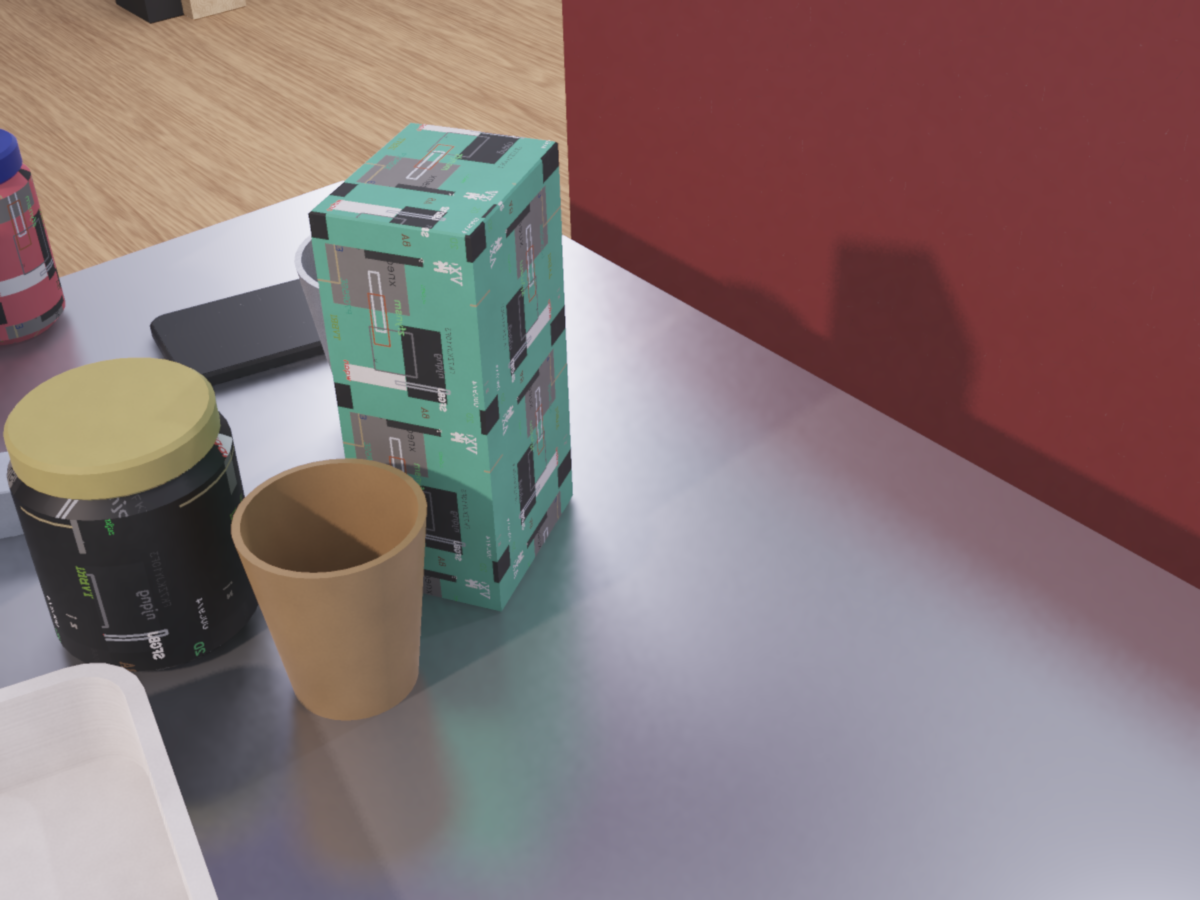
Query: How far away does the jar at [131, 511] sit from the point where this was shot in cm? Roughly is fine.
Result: 53 centimetres
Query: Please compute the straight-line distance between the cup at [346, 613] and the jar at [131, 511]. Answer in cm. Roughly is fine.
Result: 9 centimetres
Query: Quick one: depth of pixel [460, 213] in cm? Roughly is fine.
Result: 52 centimetres
